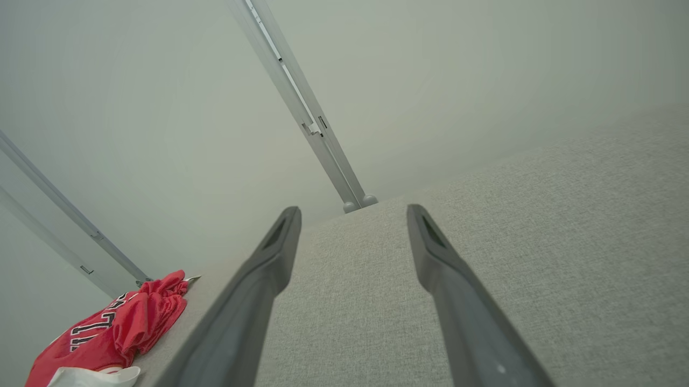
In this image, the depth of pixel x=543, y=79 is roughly 572 millimetres.
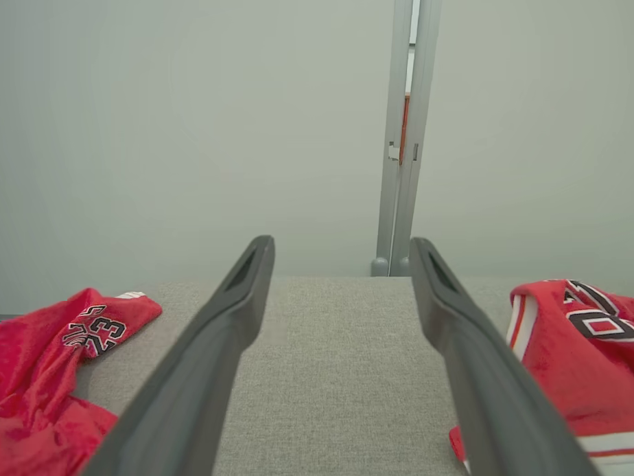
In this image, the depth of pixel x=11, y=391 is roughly 251 millimetres.
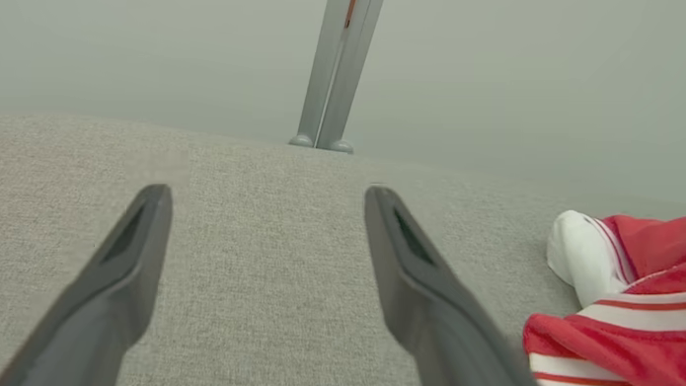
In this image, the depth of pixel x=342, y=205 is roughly 373 millimetres.
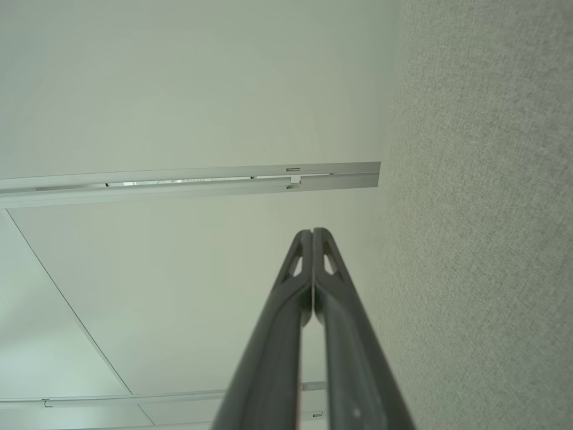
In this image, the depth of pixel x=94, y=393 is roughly 1212 millimetres.
